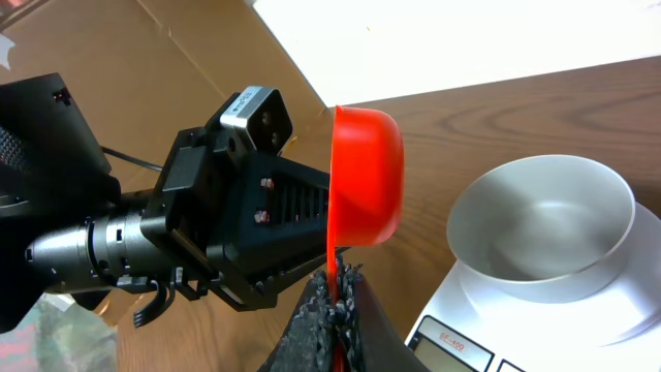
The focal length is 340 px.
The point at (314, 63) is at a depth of 35.8in.
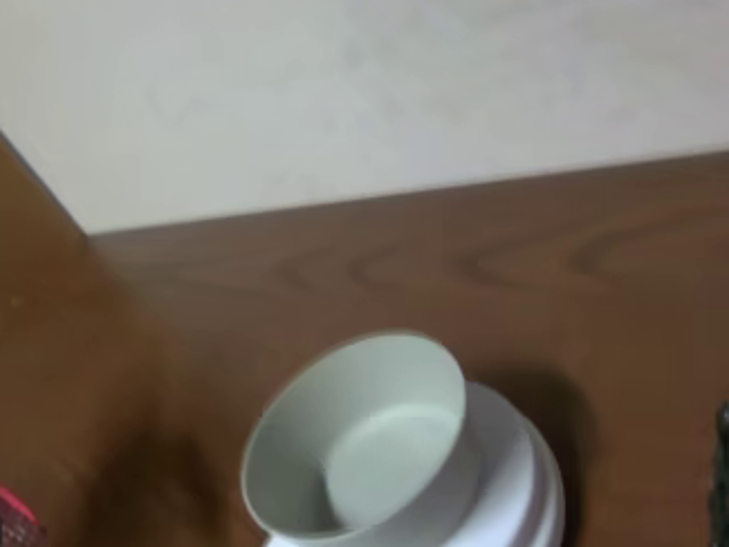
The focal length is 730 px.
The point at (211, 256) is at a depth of 31.3in.
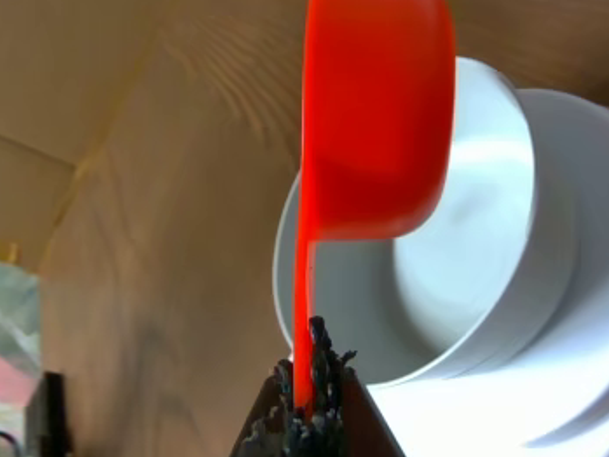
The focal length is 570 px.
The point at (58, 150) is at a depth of 36.0in.
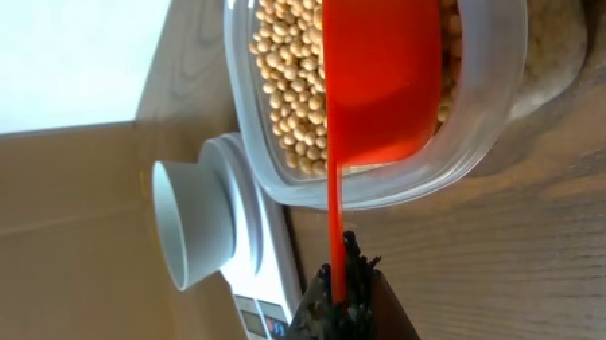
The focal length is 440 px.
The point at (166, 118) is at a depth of 30.6in.
